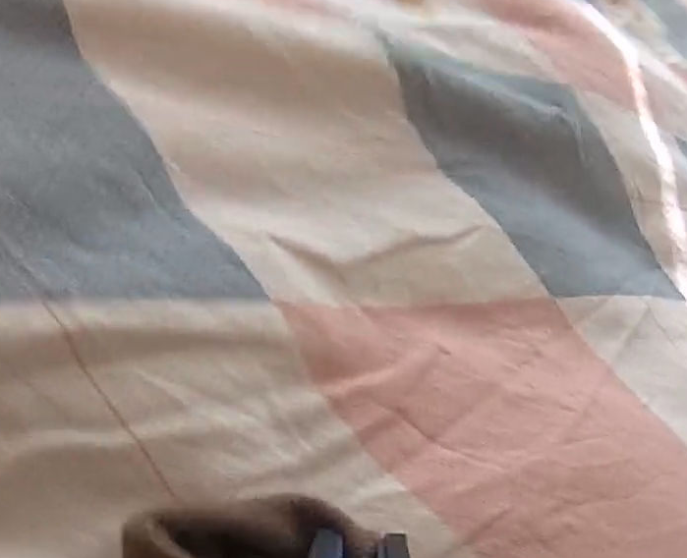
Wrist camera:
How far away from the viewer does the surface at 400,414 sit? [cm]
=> Approximately 22.6 cm
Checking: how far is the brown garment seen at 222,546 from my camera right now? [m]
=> Approximately 0.156 m
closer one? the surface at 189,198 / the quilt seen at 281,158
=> The surface at 189,198
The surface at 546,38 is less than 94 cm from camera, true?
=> Yes
